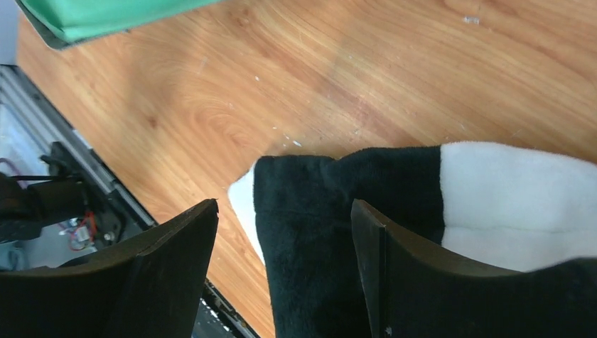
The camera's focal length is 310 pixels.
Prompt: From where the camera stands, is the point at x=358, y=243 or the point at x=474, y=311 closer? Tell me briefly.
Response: The point at x=474, y=311 is in front.

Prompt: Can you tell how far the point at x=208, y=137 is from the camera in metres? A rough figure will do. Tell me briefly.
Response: Its depth is about 0.32 m.

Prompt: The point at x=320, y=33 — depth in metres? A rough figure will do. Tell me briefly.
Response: Looks like 0.24 m.

